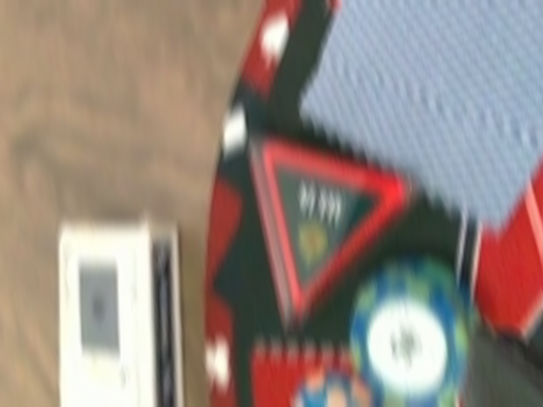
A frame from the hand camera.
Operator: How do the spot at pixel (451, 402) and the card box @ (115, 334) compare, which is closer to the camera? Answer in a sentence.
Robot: Between the card box @ (115, 334) and the spot at pixel (451, 402), the nearer to the camera turns out to be the spot at pixel (451, 402).
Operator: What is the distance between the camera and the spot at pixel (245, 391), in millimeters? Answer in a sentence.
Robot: The spot at pixel (245, 391) lies at roughly 282 mm from the camera.
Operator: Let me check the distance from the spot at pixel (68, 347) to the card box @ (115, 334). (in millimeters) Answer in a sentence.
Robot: The direct distance between the spot at pixel (68, 347) and the card box @ (115, 334) works out to 35 mm.
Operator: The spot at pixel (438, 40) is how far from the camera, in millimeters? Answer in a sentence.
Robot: The spot at pixel (438, 40) is at a depth of 228 mm.
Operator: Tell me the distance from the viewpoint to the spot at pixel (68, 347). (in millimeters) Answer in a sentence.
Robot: From the viewpoint of this photo, the spot at pixel (68, 347) is 325 mm away.
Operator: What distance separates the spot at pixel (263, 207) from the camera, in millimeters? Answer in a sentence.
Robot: Measured from the camera, the spot at pixel (263, 207) is 267 mm away.
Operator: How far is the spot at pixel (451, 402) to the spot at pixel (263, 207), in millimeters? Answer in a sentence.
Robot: The estimated distance from the spot at pixel (263, 207) to the spot at pixel (451, 402) is 94 mm.
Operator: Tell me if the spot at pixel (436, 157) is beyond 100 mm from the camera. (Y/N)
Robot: Y
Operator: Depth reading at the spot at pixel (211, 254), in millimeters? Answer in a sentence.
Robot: The camera depth at the spot at pixel (211, 254) is 293 mm.
